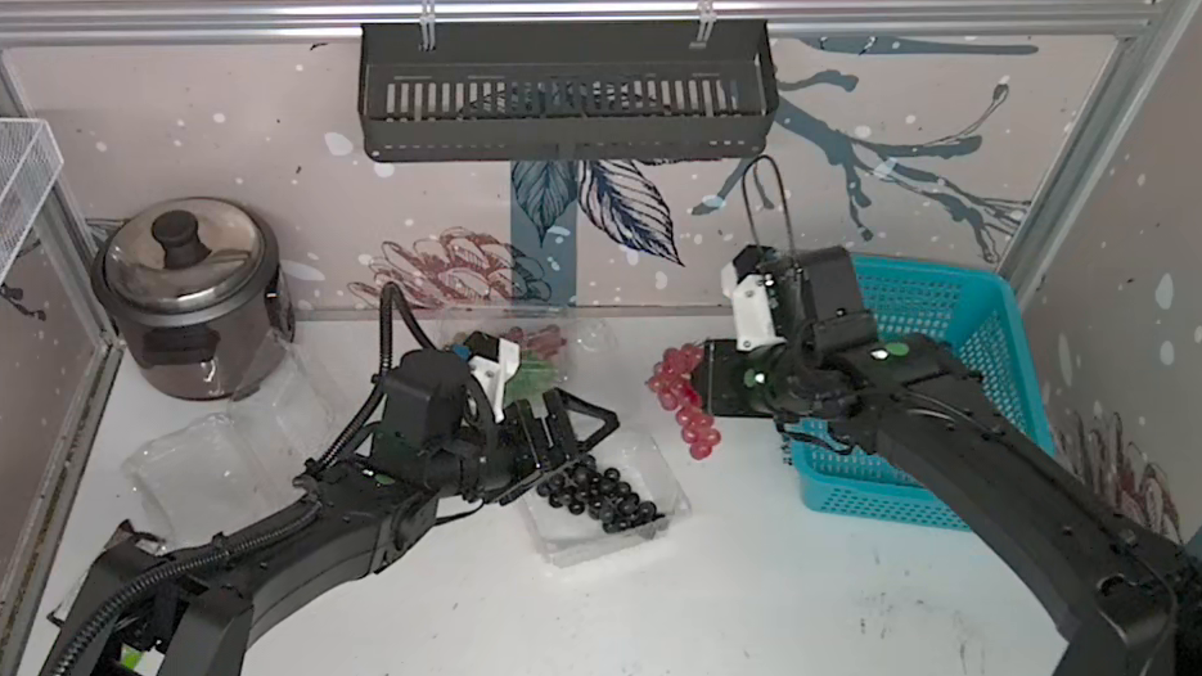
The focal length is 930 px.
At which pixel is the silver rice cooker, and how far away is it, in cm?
(197, 294), 101.5 cm
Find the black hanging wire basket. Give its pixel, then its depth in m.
(472, 97), 1.083 m
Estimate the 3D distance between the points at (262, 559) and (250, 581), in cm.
2.6
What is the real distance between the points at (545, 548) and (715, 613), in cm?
18.8
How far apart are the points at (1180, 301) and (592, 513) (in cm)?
61.7
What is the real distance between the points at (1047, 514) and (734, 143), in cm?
52.5
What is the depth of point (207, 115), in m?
1.07
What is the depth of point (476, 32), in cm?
95.1
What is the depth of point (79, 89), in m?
1.03
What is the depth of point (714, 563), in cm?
100.1
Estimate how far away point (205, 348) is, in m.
1.03
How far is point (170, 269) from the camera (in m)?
1.04
